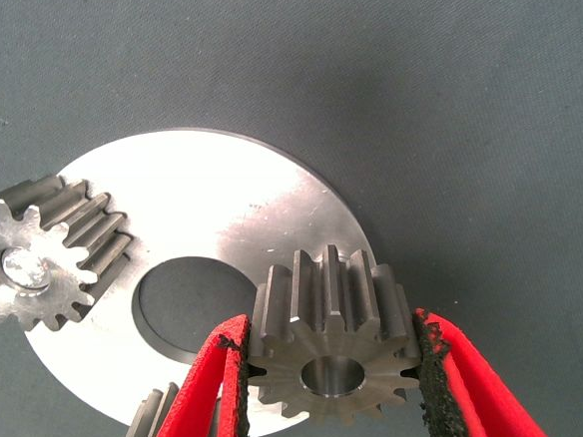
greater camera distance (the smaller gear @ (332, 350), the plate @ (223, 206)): plate
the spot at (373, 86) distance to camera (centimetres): 12.3
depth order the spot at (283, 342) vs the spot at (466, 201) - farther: spot at (466, 201)
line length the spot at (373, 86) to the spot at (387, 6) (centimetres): 2.3
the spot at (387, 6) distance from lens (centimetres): 11.6
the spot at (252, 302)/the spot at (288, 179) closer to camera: spot at (288, 179)
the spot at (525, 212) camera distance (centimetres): 14.0
